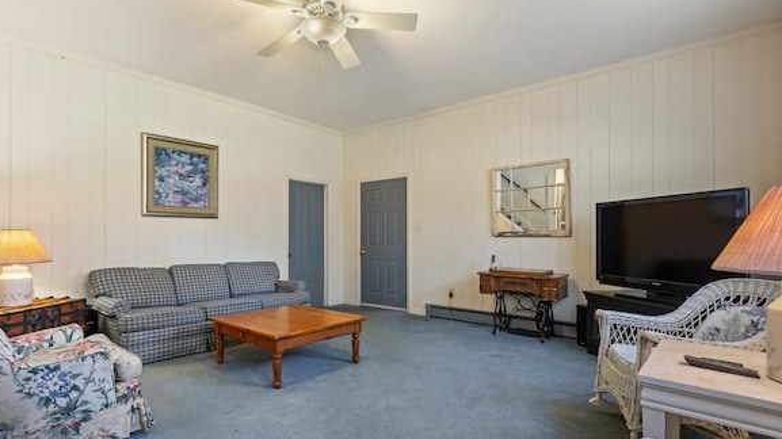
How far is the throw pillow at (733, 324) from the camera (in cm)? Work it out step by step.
Edges: (697, 329), (765, 329)
Real size: about 34.1 cm
Apparent size = 765 - 697 = 68 px
Focal length: about 410 px
Depth = focal length * real size / apparent size = 410 * 34.1 / 68 = 205.6 cm
